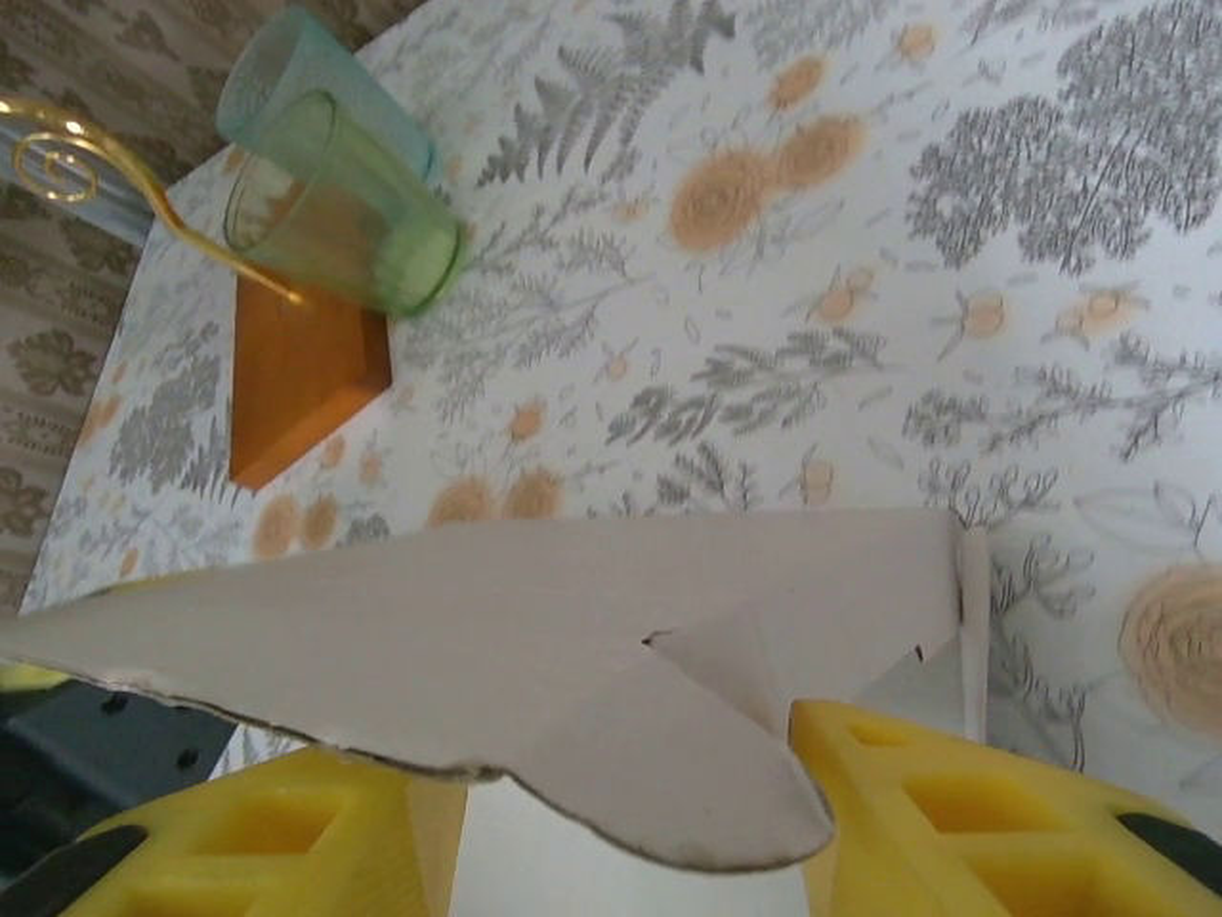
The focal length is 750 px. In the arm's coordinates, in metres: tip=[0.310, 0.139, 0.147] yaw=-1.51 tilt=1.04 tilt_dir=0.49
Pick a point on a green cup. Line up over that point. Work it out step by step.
Green cup: at (329, 211)
Where the gripper would land: (626, 742)
Gap right in the picture ≈ -0.180 m
Gap up in the picture ≈ 0.230 m
Picture right, in the arm's axes = (cos(yaw), sin(yaw)) = (cos(-1.51), sin(-1.51)) = (0.061, -0.998)
Picture up, in the arm's axes = (-sin(yaw), cos(yaw)) = (0.998, 0.061)
Move = gap right × picture right + gap up × picture up = -0.180 × (0.061, -0.998) + 0.230 × (0.998, 0.061) = (0.219, 0.194) m
Target = tip + move = (0.310, 0.139) + (0.219, 0.194) = (0.529, 0.333) m
Length of the move = √(0.219² + 0.194²) = 0.293 m
Lined up before moving (within 0.02 m)? 0.293 ≥ 0.02, so no
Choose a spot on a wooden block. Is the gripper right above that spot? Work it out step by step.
Wooden block: at (312, 362)
Where the gripper would land: (626, 742)
Gap right in the picture ≈ -0.277 m
Gap up in the picture ≈ 0.222 m
Picture right, in the arm's axes = (cos(yaw), sin(yaw)) = (cos(-1.51), sin(-1.51)) = (0.061, -0.998)
Picture up, in the arm's axes = (-sin(yaw), cos(yaw)) = (0.998, 0.061)
Move = gap right × picture right + gap up × picture up = -0.277 × (0.061, -0.998) + 0.222 × (0.998, 0.061) = (0.205, 0.290) m
Target = tip + move = (0.310, 0.139) + (0.205, 0.290) = (0.515, 0.429) m
Length of the move = √(0.205² + 0.290²) = 0.355 m
Lined up (within 0.02 m)? 0.355 ≥ 0.02, so no
